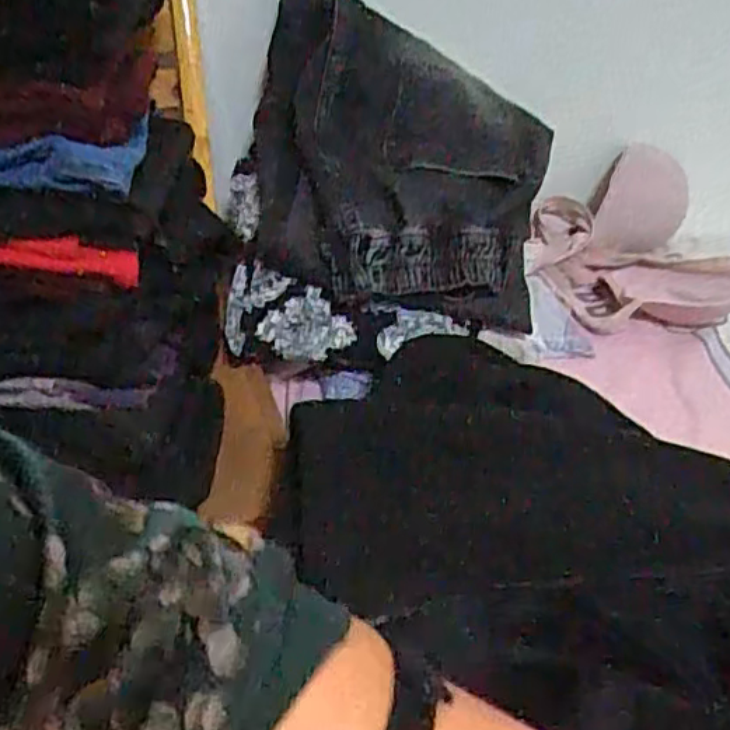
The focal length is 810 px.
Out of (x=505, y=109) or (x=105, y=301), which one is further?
(x=505, y=109)

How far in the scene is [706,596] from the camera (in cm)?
55.4

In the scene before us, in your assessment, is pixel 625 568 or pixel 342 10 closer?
pixel 625 568

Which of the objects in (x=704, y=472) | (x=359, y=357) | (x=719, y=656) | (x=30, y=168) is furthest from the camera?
(x=359, y=357)

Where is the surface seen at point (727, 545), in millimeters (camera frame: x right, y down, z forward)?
(258, 128, 572)

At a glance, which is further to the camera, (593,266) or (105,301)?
(593,266)

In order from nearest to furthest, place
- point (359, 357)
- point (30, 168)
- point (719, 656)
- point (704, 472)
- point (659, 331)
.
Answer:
point (30, 168)
point (719, 656)
point (704, 472)
point (359, 357)
point (659, 331)

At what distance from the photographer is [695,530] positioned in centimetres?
58.2

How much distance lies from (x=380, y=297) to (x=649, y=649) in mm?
334

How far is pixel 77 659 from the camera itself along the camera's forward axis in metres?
0.22

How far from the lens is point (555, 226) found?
880 mm

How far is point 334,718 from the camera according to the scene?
0.865 ft

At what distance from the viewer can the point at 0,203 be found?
1.600 feet

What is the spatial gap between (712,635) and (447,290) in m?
0.33

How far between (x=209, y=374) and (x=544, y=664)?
13.70 inches

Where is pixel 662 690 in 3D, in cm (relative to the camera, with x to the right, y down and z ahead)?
(19.2, 21.0, 52.2)

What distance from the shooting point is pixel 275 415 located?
720 mm

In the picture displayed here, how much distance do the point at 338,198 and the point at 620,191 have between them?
0.39 meters

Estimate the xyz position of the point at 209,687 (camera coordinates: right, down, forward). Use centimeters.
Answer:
(-4.6, 9.5, 24.0)

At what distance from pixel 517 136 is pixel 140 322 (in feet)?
1.26

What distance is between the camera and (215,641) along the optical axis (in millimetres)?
241

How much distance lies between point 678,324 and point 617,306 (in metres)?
0.06

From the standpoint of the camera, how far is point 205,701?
0.24 metres
